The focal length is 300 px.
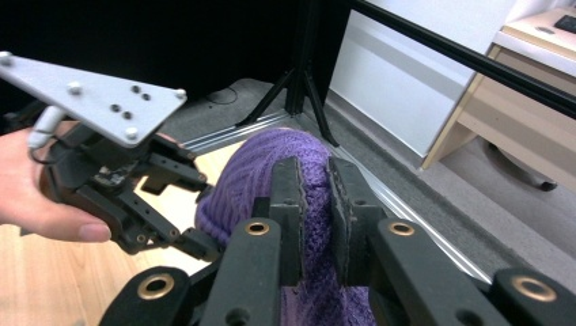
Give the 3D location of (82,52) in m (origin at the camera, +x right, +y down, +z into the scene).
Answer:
(-0.873, -0.470, 1.245)

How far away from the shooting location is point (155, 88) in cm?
19.7

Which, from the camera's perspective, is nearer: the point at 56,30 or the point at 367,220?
the point at 367,220

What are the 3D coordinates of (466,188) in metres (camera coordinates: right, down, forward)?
(0.903, 0.128, 1.480)

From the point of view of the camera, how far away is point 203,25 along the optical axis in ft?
4.918

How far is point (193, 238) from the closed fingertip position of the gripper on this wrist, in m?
0.134

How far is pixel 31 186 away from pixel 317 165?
0.184 meters

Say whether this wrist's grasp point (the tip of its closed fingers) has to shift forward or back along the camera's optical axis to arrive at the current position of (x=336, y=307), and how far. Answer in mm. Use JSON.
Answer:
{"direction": "back", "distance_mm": 21}

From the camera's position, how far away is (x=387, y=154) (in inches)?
63.27

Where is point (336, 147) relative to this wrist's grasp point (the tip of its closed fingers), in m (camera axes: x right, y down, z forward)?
(0.252, -0.089, 1.472)

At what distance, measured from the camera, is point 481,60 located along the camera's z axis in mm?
869

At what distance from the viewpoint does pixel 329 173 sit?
0.359ft

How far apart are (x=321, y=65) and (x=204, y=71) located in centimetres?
67.4

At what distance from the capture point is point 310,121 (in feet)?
5.694

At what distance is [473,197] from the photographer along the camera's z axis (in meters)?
1.435

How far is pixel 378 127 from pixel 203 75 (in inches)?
41.13

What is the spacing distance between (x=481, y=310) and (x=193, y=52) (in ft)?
5.647

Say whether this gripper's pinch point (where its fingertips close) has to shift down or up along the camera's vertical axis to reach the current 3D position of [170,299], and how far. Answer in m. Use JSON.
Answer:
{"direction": "down", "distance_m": 0.018}

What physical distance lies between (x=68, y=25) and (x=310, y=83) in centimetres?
106.2

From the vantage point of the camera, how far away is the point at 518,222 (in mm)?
1358

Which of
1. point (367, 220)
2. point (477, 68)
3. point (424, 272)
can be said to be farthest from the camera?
point (477, 68)

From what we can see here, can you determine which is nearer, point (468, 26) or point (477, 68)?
point (477, 68)

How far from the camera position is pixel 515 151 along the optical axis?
46.64 inches

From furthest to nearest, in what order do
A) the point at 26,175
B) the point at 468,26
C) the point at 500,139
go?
the point at 500,139
the point at 468,26
the point at 26,175

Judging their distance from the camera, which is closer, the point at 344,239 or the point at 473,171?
the point at 344,239

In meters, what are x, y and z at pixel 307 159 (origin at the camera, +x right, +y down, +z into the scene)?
(0.008, -0.001, 0.122)

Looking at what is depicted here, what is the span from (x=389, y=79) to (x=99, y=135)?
1.518m
